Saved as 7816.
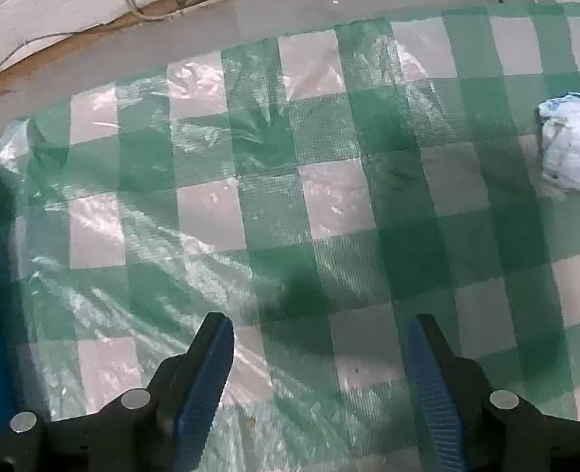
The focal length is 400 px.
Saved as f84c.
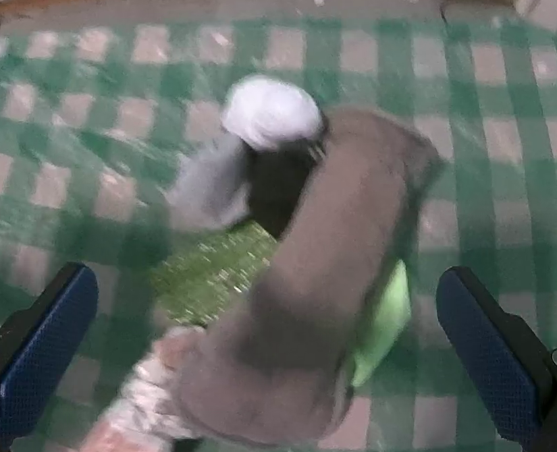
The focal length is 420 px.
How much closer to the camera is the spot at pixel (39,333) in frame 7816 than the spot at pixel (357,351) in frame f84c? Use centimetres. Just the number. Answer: 8.6
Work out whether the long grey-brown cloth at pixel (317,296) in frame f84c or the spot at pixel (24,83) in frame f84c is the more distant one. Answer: spot at pixel (24,83) in frame f84c
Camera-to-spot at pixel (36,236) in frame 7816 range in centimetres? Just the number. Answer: 18.1
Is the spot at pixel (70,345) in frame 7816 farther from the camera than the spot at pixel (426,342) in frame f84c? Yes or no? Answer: no
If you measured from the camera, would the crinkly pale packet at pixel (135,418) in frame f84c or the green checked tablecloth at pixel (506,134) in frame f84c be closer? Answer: crinkly pale packet
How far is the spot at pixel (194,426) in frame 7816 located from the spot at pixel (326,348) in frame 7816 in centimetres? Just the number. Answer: 10.0
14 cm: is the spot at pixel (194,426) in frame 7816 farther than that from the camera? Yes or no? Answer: no
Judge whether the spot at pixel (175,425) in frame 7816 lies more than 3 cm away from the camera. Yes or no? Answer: yes
